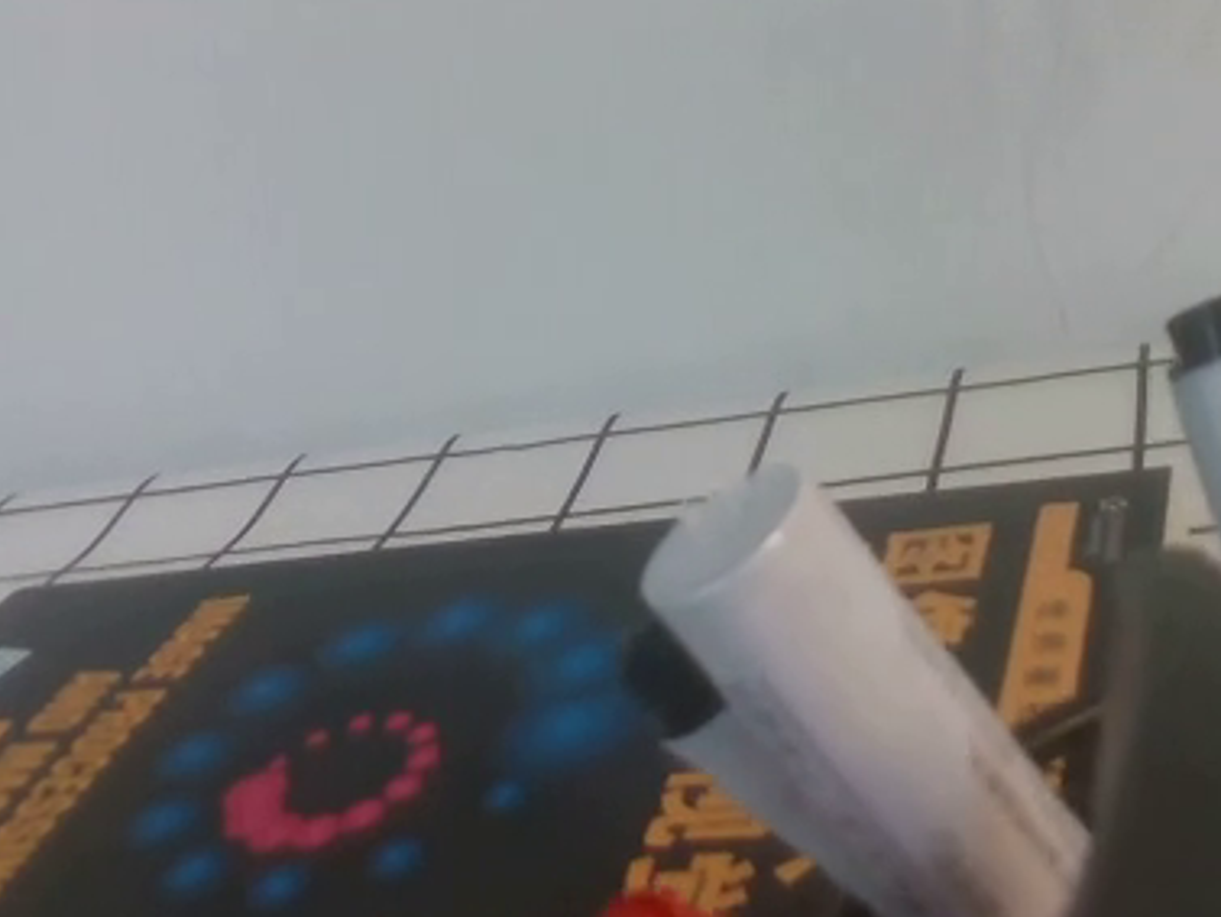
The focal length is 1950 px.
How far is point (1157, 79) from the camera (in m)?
0.46
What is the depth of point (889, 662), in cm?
14.4
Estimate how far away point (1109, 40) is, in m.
0.46
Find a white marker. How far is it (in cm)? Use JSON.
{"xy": [833, 678], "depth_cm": 14.2}
